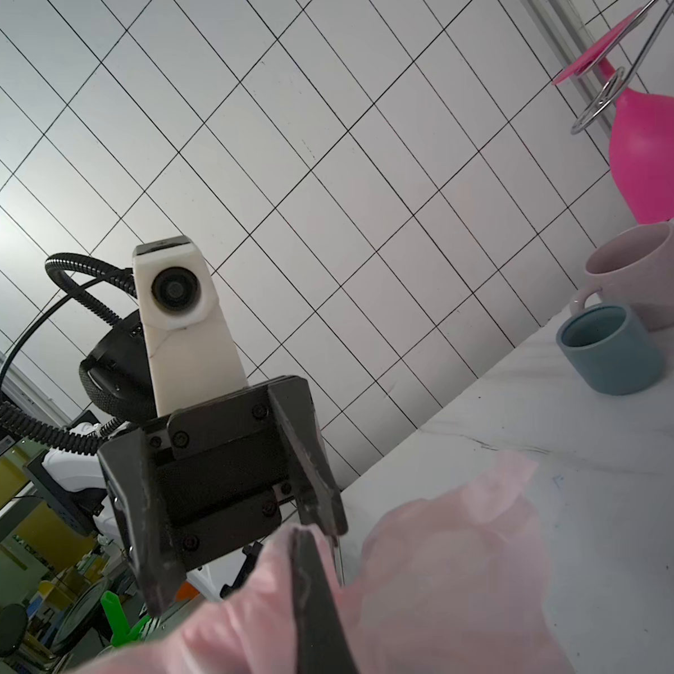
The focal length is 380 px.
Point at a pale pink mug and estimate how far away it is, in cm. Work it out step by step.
Position in the image: (649, 272)
Edge pixels: (610, 241), (666, 326)
Size in the image = sqrt((666 - 610)^2 + (326 - 241)^2) = 102 px
Actual size: about 11.9 cm
Distance from the camera = focal length * actual size / size in the image = 380 * 11.9 / 102 = 44.3 cm
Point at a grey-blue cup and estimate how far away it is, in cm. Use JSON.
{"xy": [604, 340], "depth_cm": 39.7}
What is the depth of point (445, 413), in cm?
63.5
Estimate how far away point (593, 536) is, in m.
0.340
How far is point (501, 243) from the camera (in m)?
0.641
